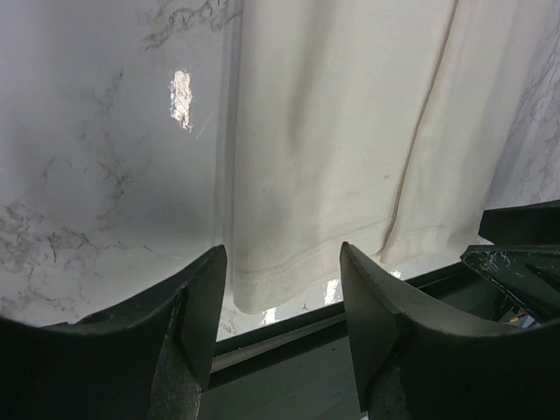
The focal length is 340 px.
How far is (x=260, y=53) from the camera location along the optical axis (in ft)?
0.438

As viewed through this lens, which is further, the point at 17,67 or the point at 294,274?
the point at 294,274

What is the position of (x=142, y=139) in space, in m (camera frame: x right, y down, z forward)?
(-0.051, -0.026, 0.122)

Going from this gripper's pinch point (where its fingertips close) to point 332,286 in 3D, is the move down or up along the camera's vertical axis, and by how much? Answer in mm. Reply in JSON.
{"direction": "down", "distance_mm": 30}

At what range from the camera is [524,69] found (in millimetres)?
244

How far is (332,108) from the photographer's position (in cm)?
16.3

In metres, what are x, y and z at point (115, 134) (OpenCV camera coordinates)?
(-0.058, -0.026, 0.117)

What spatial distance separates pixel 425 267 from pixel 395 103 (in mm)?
149

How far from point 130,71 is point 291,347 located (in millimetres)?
184

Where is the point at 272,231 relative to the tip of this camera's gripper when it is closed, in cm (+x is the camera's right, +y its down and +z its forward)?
(-0.4, -0.9, 2.1)

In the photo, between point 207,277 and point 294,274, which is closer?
point 207,277

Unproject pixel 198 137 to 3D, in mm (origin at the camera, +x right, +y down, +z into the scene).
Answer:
(-34, -29, 133)

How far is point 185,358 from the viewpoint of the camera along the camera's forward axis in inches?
3.59

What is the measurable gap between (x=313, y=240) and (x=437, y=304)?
0.348 feet

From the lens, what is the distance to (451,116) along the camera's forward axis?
0.216 metres

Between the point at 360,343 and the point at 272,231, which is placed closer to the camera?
the point at 360,343

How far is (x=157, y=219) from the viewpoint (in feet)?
0.452

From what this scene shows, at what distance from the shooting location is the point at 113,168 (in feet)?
0.397

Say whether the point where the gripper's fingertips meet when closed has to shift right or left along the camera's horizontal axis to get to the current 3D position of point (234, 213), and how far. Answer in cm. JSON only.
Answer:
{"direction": "left", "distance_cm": 2.1}

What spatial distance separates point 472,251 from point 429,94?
0.347ft

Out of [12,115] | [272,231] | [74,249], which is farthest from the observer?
[272,231]

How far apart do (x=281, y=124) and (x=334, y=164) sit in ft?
0.134

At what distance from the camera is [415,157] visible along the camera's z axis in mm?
212

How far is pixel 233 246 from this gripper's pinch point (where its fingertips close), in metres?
0.027

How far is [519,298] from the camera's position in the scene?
220 mm

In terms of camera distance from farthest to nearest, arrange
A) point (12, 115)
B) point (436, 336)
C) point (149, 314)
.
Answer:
point (12, 115), point (149, 314), point (436, 336)

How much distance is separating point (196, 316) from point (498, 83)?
247 mm
